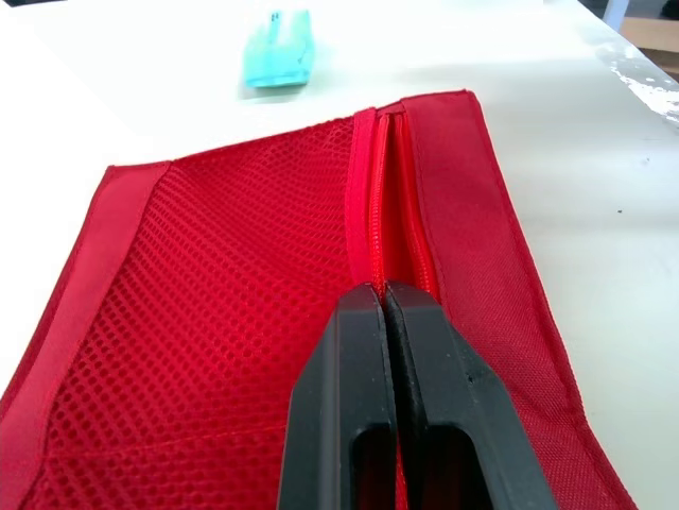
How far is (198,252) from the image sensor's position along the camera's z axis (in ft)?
0.528

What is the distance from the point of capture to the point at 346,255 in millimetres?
130

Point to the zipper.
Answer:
(384, 203)

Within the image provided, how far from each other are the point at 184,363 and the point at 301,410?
82 mm

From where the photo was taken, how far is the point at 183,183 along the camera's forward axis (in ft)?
0.622

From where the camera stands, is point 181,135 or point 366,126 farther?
point 181,135

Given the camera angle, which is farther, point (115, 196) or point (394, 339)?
point (115, 196)

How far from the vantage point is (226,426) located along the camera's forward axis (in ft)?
0.373

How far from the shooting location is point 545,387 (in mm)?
103

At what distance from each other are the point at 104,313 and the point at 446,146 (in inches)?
5.42

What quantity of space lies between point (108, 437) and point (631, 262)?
19.4cm

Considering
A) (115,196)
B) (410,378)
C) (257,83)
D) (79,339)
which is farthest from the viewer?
(257,83)

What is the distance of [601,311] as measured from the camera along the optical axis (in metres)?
0.146

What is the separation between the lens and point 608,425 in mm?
116

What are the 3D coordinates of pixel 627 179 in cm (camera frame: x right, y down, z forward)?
(13.5, -3.6, 19.4)

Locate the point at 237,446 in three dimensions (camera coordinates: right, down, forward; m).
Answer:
(-0.028, 0.051, 0.110)

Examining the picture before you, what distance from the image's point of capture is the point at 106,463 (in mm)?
117

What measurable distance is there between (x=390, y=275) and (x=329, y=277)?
0.085ft
